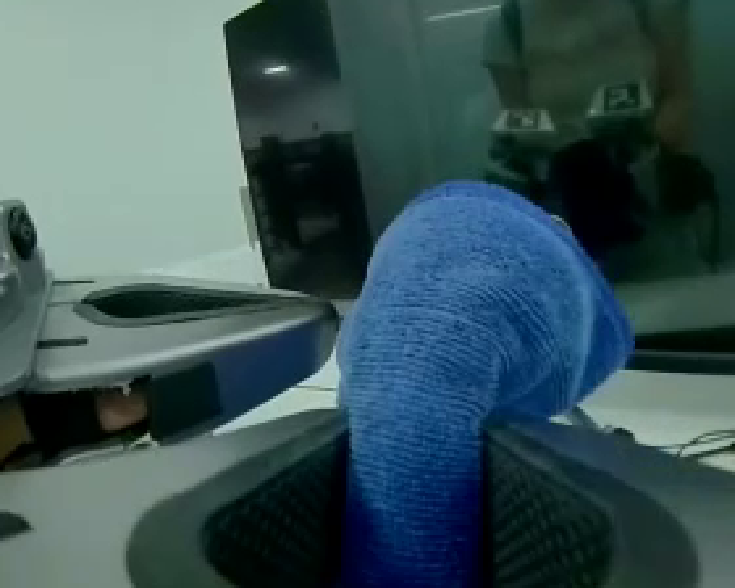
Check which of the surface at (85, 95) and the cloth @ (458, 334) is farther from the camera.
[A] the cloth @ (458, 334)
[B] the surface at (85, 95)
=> [B]
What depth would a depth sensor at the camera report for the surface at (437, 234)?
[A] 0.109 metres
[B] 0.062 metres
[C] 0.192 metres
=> [A]
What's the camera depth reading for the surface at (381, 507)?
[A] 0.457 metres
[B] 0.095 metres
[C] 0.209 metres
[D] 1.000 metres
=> [B]
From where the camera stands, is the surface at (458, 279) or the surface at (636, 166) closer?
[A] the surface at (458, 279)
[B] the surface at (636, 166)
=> [A]
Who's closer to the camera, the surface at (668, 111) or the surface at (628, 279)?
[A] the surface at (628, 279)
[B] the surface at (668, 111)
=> [B]
